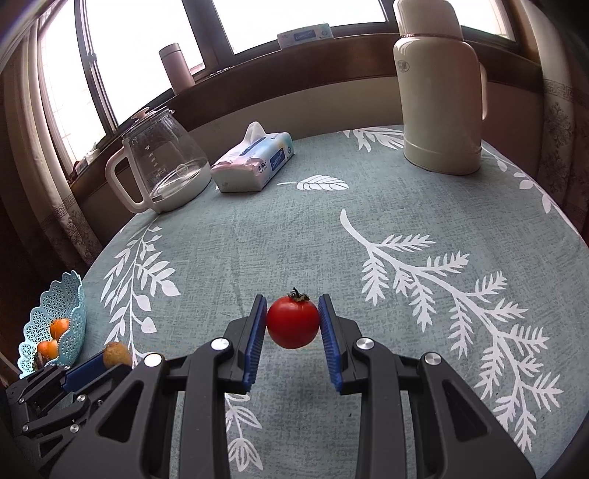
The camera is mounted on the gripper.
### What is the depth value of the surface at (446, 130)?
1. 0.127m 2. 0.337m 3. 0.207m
3

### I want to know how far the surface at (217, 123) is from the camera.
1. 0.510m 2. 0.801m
1

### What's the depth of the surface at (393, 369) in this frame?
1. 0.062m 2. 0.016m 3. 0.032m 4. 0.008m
1

